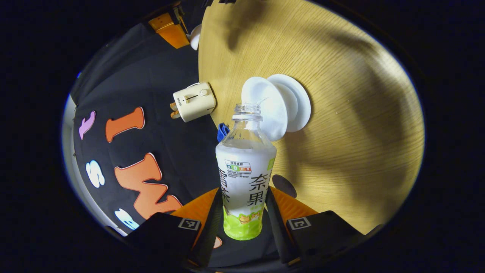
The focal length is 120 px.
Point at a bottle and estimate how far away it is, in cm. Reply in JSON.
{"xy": [244, 149], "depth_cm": 9.8}
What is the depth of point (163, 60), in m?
0.511
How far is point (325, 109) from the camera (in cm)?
12.2
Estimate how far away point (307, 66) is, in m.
0.108
